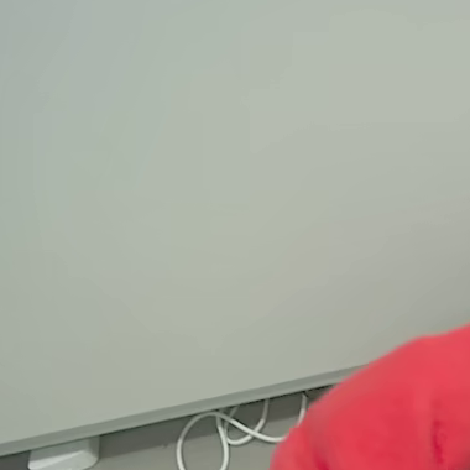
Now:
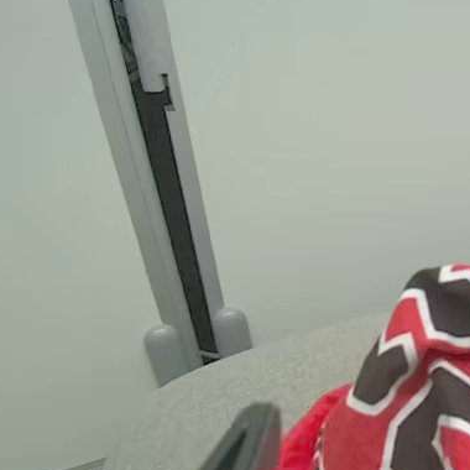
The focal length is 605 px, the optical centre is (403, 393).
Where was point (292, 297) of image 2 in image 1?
out of view
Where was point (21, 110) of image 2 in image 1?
[443, 1]
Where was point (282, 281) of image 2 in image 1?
out of view
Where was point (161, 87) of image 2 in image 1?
out of view
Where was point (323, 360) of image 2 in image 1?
out of view
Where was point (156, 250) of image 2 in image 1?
out of view
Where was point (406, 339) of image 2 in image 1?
moved
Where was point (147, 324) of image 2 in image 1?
out of view
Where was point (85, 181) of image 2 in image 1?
out of view
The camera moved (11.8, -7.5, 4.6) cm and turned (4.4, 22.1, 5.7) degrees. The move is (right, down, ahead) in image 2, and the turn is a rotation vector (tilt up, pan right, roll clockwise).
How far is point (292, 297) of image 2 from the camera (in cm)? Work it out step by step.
In image 1: out of view, so can't triangulate
Depth ≈ 76.0 cm
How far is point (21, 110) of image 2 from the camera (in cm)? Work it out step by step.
In image 1: (443, 1)
Lens distortion: too large to triangulate
Depth ≈ 53.0 cm
